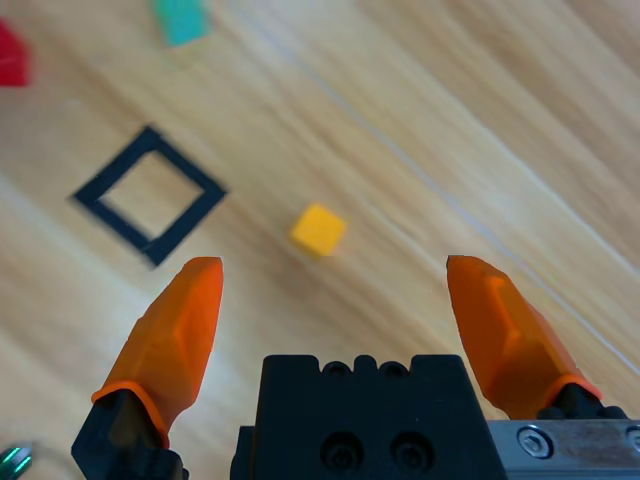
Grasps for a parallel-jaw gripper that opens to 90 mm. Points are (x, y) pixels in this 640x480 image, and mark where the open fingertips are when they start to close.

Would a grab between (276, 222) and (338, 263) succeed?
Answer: Yes

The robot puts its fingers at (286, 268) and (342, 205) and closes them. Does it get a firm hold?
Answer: Yes

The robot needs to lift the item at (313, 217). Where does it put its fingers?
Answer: [[287, 217], [338, 252]]

